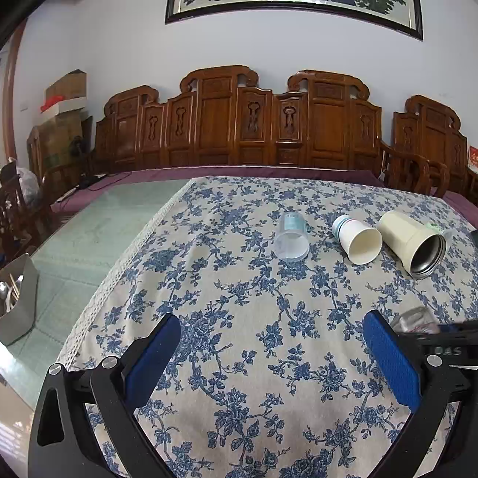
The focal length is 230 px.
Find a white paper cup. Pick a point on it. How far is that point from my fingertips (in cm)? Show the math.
Where the fingertips would meet: pixel (272, 308), depth ≈ 13.1 cm
White paper cup: pixel (361, 241), depth ≈ 36.0 cm
Ahead = object depth − fingertip depth = 36.0 − 13.1 = 22.9 cm
Right of the fingertips ≈ 15.0 cm
Down from the fingertips ≈ -4.9 cm
Total distance = √(ahead² + right² + down²) = √(22.9² + 15.0² + (-4.9)²) = 27.8 cm
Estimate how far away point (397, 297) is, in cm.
31.2
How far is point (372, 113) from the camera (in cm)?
115.1
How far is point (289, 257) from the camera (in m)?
0.370
